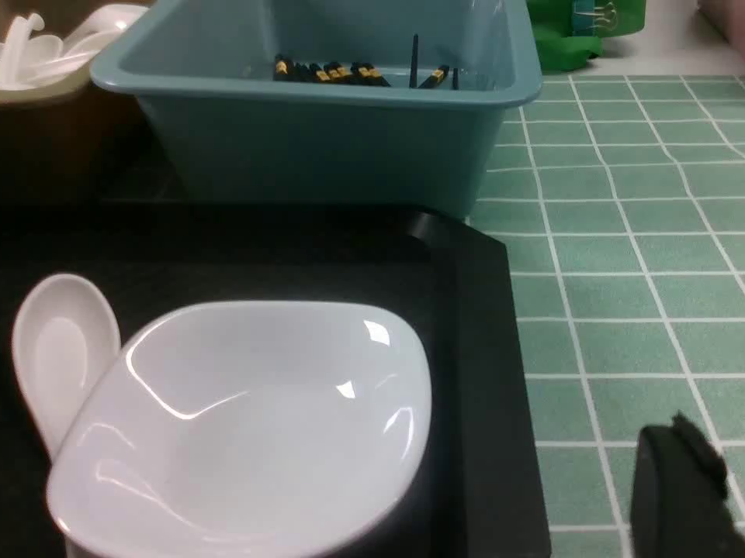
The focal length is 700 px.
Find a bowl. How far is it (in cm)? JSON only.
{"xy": [246, 442], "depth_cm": 27.6}
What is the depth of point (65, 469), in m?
0.233
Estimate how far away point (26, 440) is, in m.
0.284
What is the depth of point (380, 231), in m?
0.397
